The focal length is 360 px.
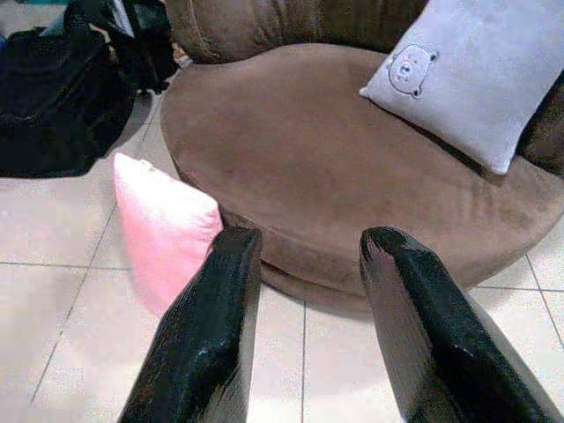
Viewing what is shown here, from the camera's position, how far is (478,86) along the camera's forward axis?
0.498 metres

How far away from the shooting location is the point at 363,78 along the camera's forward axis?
71.8 centimetres

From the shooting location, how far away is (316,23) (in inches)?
32.19

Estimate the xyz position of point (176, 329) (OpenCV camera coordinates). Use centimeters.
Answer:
(-1.8, 2.1, 6.1)

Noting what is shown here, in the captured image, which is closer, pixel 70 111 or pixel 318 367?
pixel 318 367

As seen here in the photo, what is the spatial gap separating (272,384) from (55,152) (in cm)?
87.2

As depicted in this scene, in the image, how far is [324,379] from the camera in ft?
2.405

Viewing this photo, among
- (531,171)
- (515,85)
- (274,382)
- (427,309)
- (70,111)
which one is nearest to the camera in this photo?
(427,309)

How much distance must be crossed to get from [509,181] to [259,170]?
1.301 feet

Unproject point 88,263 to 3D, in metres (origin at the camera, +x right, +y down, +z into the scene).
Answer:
(-0.505, 0.153, 0.933)

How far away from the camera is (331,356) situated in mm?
758

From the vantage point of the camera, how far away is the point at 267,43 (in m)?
0.824

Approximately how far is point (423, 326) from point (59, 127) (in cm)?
114.2

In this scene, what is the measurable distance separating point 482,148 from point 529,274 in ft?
1.696

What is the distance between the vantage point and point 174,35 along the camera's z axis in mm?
779

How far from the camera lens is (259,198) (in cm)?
56.7

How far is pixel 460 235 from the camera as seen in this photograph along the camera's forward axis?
516 millimetres

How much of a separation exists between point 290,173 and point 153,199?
0.240 meters

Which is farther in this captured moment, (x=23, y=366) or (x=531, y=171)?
(x=23, y=366)

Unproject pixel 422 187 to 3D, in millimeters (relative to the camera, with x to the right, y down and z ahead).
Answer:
(217, -27, 540)

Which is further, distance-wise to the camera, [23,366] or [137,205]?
[23,366]

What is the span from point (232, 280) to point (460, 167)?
578 mm

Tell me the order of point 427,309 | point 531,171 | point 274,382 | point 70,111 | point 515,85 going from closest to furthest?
point 427,309, point 515,85, point 531,171, point 274,382, point 70,111
